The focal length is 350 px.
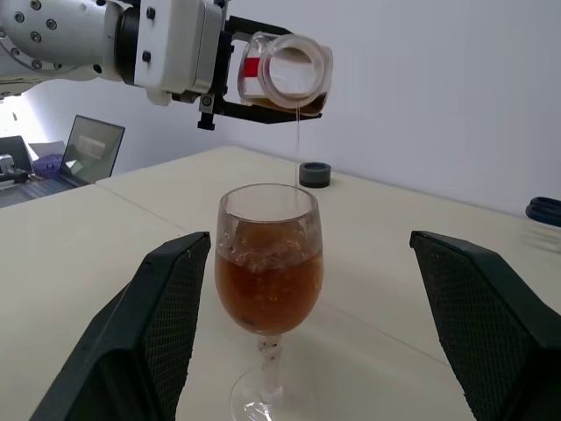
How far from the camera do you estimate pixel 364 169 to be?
0.71m

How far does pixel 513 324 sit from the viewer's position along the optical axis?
61mm

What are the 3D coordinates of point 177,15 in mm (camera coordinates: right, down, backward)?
(-51, -105, -184)

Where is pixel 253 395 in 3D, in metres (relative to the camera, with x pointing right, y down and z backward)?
(-0.015, 0.148, -0.278)

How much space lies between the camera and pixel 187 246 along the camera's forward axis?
86 mm

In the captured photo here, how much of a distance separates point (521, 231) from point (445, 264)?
0.54 m

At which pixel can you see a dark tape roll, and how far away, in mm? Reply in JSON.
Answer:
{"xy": [313, 174], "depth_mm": 683}

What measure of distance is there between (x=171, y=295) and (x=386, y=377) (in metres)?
0.28

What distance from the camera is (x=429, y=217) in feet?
1.83

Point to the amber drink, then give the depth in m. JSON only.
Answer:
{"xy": [267, 289], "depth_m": 0.205}

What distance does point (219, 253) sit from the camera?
215 millimetres

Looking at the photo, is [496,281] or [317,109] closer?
[496,281]

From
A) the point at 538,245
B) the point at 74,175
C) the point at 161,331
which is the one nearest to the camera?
the point at 161,331

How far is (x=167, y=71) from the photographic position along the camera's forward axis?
19.5 cm

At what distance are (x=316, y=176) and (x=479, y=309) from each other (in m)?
0.62

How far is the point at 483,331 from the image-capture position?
69 millimetres

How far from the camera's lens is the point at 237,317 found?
0.22 meters

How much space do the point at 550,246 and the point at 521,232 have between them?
0.04 m

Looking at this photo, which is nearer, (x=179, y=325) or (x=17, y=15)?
(x=179, y=325)

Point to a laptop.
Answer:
(92,146)
